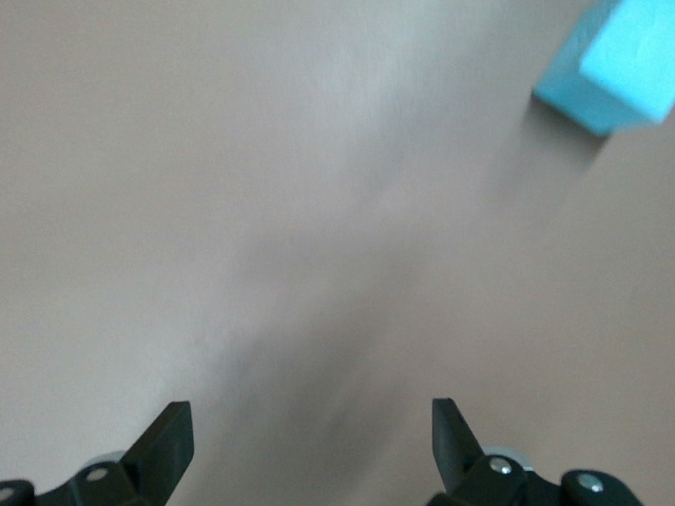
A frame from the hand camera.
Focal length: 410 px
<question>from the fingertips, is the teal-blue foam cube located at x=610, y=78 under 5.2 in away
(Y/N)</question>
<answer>N.</answer>
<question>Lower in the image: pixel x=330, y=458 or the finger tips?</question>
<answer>Pixel x=330, y=458.</answer>
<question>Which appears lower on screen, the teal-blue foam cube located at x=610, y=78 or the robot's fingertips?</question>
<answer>The robot's fingertips.</answer>
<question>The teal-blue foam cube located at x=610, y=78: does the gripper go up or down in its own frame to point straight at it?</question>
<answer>Up.</answer>
